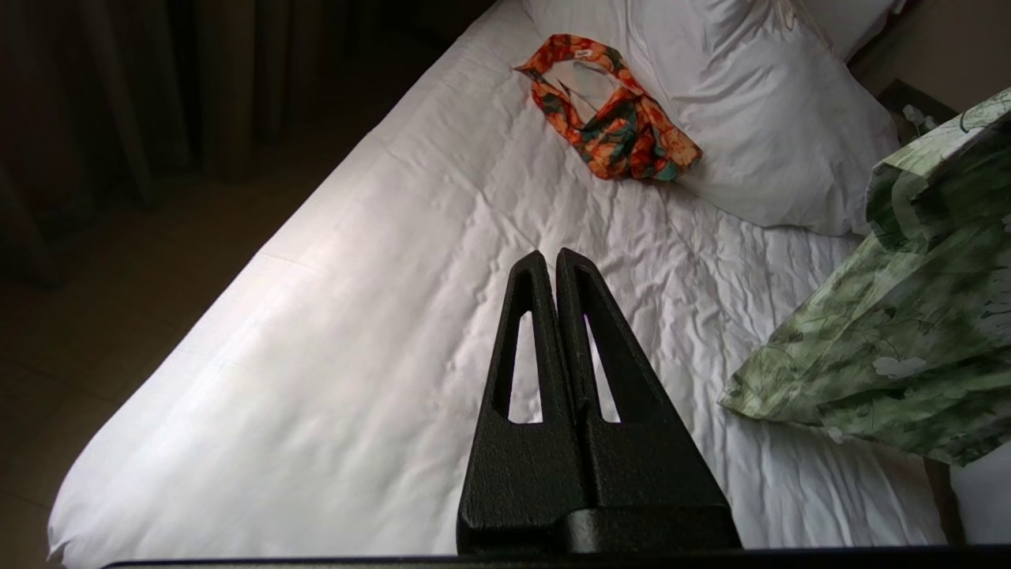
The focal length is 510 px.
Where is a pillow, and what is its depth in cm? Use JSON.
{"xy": [758, 103], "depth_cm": 106.4}
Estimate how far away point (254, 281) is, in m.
0.634
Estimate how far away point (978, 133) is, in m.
0.370
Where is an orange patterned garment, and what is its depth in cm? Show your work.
Pixel: (615, 126)
Endpoints: (570, 144), (641, 84)
Span in pixels = √((641 - 570)² + (144 - 84)²) = 93 px
Physical span ≈ 20.2 cm
Depth = focal length · physical span / span in pixels = 510 · 20.2 / 93 = 110.8 cm
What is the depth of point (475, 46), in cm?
117.2
